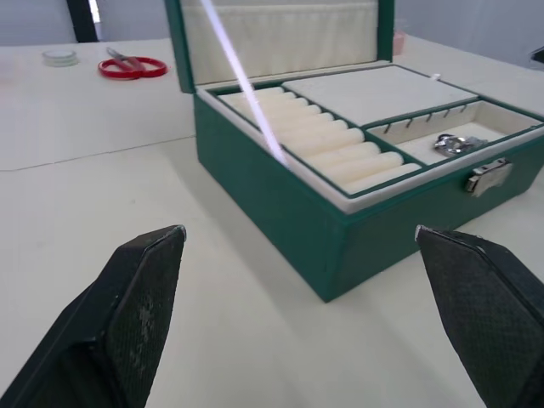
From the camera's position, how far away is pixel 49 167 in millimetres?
263

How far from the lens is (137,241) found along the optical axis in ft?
0.255

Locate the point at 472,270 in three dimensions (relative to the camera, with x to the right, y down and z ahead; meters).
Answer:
(0.044, 0.015, 0.073)

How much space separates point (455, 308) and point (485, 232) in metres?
0.186

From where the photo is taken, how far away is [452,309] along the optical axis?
0.265ft

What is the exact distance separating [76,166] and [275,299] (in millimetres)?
199

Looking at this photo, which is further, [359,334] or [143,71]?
[143,71]

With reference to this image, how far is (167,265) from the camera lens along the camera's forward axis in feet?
0.276

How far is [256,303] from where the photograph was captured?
0.175m

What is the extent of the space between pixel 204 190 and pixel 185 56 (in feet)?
0.329

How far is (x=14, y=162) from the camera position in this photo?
26.4 cm

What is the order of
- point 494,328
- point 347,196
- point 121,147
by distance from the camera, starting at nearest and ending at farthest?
point 494,328, point 347,196, point 121,147

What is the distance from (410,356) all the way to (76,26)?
44.73 inches

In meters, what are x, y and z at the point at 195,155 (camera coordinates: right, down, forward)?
(-0.066, -0.042, 0.293)

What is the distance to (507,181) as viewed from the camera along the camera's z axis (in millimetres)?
243

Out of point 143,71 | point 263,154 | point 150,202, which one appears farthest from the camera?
point 143,71

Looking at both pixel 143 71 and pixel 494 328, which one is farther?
pixel 143 71

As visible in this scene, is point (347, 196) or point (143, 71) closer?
point (347, 196)

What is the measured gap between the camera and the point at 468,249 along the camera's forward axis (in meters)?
0.074

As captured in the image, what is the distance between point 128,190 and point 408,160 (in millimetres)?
192

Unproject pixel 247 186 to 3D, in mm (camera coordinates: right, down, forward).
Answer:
(-16, -11, 217)

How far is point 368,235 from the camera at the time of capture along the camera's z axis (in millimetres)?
162

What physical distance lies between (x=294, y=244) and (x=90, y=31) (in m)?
1.065
